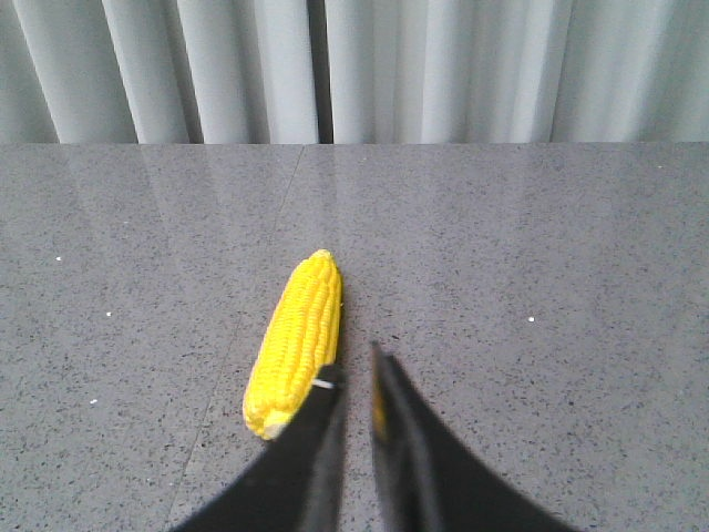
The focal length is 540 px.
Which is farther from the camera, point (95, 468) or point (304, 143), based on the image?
point (304, 143)

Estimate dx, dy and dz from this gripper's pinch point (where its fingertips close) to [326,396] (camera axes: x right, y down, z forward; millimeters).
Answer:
(-7, -7, -20)

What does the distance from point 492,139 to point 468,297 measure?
1.101 feet

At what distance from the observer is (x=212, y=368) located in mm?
390

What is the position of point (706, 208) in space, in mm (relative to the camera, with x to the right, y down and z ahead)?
(352, -44, 545)

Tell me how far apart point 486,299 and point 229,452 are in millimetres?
230

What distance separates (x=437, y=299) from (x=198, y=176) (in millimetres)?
346

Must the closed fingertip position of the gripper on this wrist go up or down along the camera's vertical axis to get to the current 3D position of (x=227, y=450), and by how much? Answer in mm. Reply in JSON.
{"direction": "down", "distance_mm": 88}

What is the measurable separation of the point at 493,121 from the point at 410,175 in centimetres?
15.3

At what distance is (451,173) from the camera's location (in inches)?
24.80

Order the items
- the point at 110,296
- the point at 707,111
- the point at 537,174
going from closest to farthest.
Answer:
the point at 110,296
the point at 537,174
the point at 707,111

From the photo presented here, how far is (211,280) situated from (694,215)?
0.46 meters

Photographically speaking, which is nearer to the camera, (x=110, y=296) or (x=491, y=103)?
(x=110, y=296)

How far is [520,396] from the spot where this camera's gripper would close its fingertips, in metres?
0.27

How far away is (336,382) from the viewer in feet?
0.34

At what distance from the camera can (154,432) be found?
347mm

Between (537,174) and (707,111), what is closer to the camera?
(537,174)

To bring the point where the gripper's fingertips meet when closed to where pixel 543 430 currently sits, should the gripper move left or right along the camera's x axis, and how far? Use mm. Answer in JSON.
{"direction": "right", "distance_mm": 116}

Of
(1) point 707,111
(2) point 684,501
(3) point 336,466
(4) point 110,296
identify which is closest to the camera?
(3) point 336,466

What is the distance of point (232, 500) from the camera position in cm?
6.8

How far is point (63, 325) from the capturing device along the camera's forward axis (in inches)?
16.96

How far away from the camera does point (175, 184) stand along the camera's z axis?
2.076 feet

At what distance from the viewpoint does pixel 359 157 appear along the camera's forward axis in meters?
0.68

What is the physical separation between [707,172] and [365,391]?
0.49 meters

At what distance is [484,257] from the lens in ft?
1.61

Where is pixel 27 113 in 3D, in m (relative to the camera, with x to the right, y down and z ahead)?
(-0.437, -0.188, 0.743)

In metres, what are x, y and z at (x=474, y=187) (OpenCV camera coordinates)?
(0.136, -0.072, 0.600)
